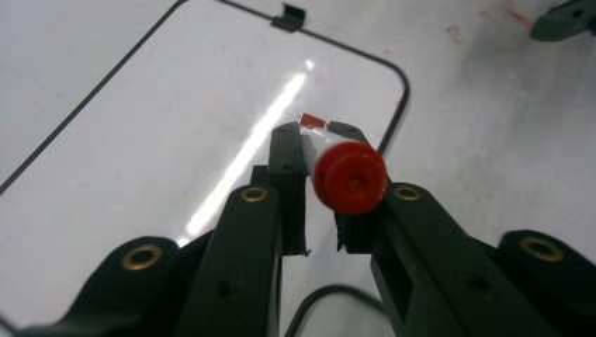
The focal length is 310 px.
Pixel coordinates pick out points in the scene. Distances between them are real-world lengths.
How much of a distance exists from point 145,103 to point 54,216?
7.2 centimetres

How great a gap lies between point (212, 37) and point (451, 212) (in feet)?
0.55

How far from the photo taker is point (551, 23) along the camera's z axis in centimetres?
12.7

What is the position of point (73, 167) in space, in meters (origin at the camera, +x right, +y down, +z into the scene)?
(-0.115, -0.001, 0.155)

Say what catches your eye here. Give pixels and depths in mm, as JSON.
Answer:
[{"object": "red marker", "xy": [345, 172], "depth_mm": 69}]

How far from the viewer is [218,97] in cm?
17.0

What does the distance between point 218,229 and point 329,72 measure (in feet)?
0.44

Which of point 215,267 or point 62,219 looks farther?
point 62,219

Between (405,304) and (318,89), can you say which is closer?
(405,304)

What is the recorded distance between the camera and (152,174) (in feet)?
0.50

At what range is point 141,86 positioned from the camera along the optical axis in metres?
0.17

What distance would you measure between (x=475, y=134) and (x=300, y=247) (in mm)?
129

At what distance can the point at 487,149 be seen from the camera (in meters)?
0.16

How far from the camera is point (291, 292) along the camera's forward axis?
130mm

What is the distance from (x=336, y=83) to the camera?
17.2 centimetres

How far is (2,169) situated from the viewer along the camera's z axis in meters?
0.16

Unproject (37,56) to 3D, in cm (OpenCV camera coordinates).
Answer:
(-16.3, -7.0, 18.9)

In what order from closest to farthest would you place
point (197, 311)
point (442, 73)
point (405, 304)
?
point (197, 311) → point (405, 304) → point (442, 73)
